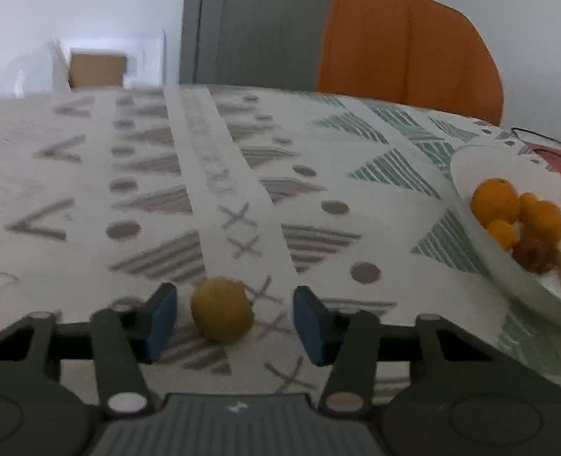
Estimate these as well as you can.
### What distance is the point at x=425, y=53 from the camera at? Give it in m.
I'd estimate 0.676m.

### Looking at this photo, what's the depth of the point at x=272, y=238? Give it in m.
I'd say 0.204m.

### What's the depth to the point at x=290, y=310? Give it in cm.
Roughly 17.3cm.

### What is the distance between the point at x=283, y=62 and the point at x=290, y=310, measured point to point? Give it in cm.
It comes to 154.7cm.

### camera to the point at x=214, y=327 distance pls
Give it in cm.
14.7cm, roughly.

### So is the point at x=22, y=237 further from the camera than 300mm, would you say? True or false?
False

